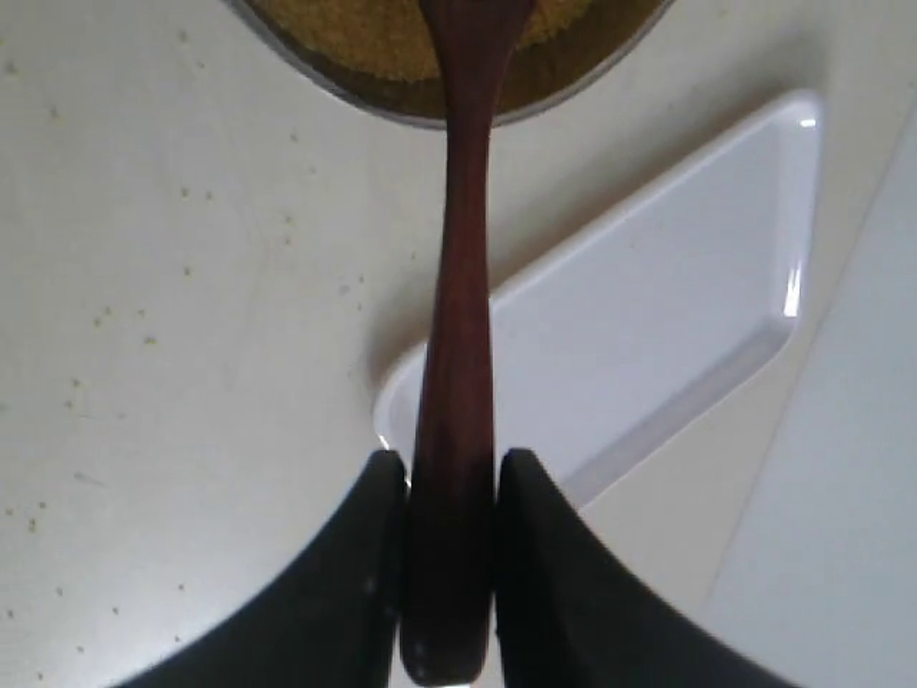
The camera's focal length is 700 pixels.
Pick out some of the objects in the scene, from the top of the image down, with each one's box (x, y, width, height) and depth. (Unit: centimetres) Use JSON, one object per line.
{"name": "brown granular food", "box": [249, 0, 344, 82], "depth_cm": 16.8}
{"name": "metal bowl", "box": [225, 0, 448, 128], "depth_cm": 18.4}
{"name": "white rectangular tray", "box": [374, 92, 448, 414], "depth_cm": 37.6}

